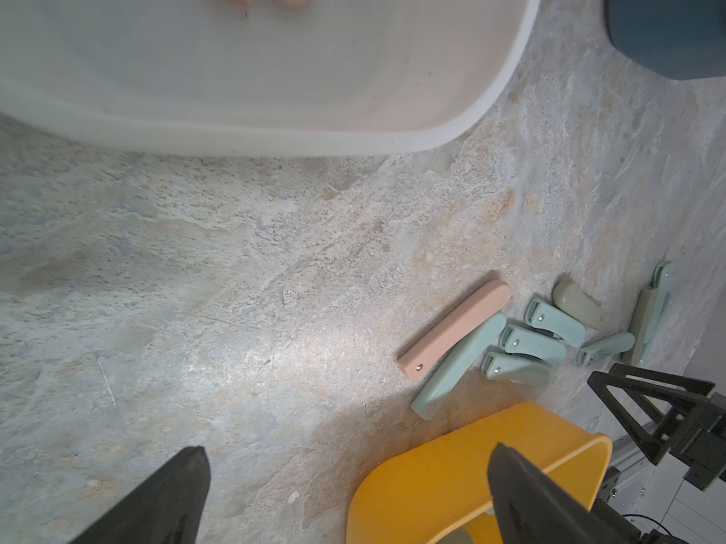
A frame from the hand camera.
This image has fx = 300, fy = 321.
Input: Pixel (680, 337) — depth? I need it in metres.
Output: 0.471
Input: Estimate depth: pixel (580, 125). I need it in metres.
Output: 0.223
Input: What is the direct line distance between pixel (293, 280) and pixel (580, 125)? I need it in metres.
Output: 0.223
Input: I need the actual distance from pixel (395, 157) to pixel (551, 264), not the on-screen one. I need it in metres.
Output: 0.172
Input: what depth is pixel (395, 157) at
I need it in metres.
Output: 0.164
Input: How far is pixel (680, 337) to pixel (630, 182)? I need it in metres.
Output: 0.354
